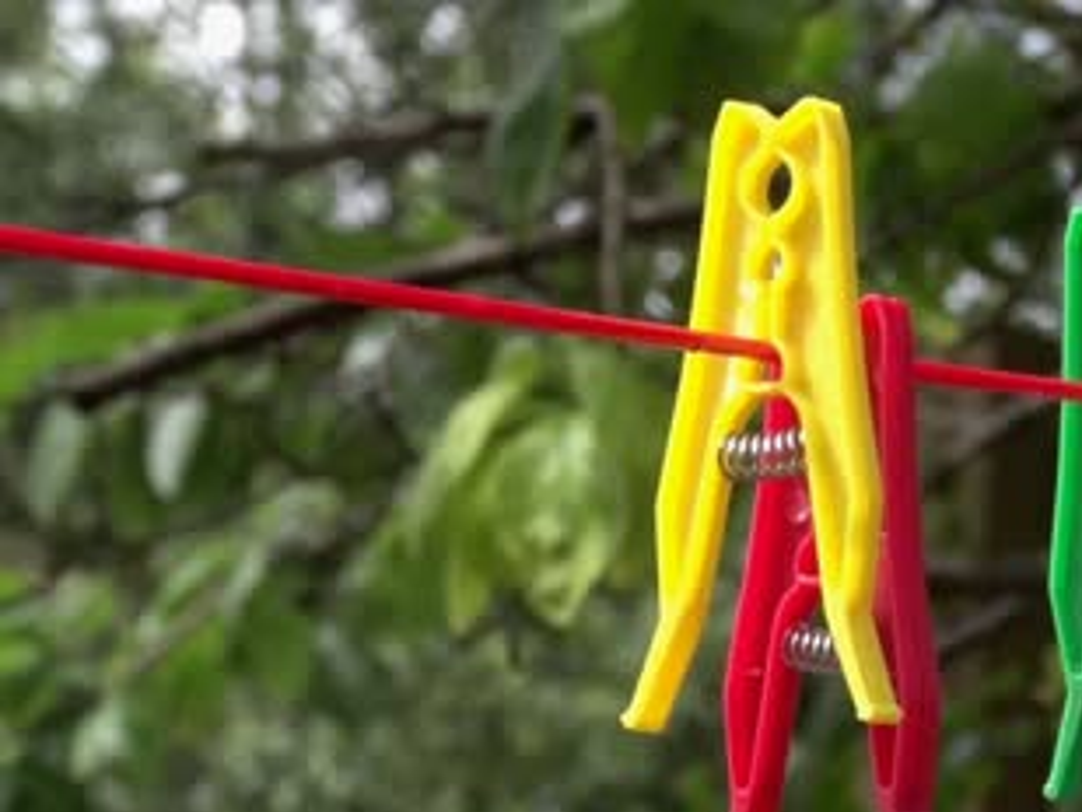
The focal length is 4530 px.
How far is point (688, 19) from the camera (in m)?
0.81
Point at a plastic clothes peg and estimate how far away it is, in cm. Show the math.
Location: (817, 379)
Edges: (656, 729), (803, 99)
Apparent size = √((803 − 656)² + (729 − 99)²) = 647 px
Physical size ≈ 7.7 cm
Distance = focal length × physical size ÷ apparent size = 4530 × 7.7 ÷ 647 = 53.9 cm
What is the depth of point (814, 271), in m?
0.54
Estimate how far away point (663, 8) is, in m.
0.81
